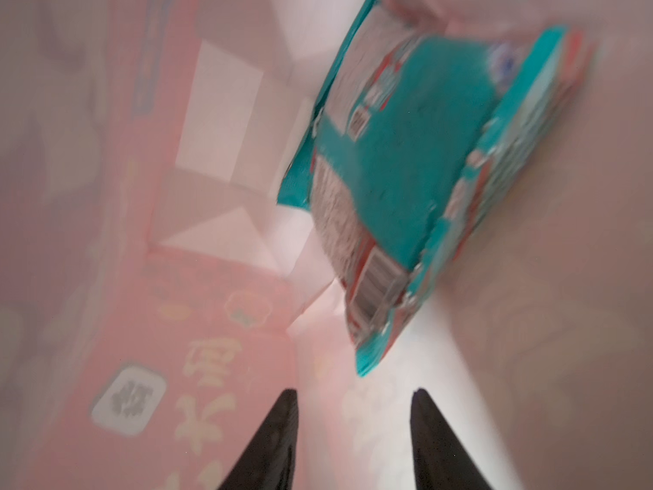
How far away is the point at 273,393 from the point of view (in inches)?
9.49

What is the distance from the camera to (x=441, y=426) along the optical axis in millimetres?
74

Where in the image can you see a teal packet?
(407, 184)

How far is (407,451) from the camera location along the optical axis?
0.508ft

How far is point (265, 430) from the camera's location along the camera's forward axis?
7.8 cm

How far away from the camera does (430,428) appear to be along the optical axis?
0.243 feet
